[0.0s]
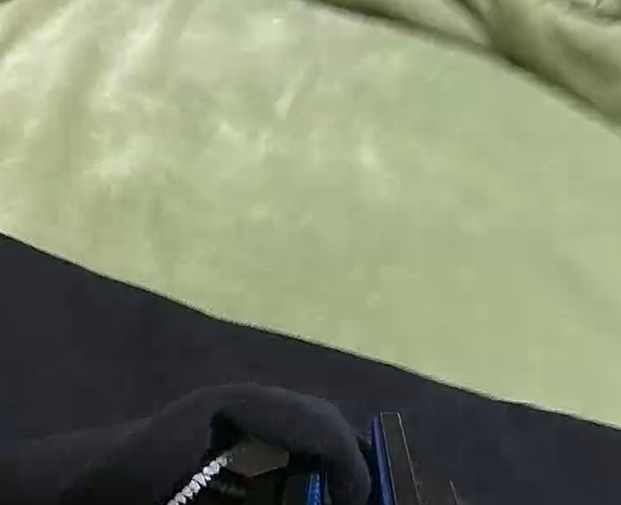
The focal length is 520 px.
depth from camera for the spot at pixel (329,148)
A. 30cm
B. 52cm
A.
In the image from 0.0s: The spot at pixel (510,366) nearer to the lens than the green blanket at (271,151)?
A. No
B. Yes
B.
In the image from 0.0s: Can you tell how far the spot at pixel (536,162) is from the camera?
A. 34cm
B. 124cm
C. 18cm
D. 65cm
A.
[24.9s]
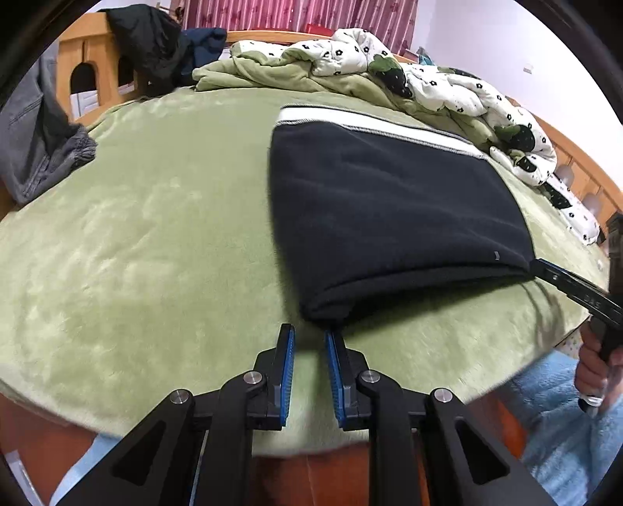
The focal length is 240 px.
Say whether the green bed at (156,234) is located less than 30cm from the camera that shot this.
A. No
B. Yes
B.
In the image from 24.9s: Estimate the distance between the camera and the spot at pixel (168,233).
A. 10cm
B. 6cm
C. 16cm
C.
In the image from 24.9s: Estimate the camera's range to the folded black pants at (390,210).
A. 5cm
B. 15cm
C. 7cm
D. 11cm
B.
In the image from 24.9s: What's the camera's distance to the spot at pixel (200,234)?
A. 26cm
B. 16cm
B.
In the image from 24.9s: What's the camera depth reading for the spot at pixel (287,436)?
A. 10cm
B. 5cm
A.
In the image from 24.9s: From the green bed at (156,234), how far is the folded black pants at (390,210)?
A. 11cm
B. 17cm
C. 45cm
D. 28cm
B.
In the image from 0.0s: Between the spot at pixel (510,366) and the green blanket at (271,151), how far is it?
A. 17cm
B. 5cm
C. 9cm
A.
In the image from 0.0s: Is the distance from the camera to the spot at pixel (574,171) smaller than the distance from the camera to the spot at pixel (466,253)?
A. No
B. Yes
A.
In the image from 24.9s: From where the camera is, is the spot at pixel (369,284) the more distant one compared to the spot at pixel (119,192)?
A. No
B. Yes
A.
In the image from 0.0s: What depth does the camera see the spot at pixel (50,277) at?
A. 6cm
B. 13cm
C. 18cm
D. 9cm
C.
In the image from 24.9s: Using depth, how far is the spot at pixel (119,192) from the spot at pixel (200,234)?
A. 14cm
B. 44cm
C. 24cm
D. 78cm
A.
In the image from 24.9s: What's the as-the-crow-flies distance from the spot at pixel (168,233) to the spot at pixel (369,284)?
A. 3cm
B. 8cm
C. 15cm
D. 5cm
C.
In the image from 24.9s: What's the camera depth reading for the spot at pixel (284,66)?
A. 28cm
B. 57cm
B.
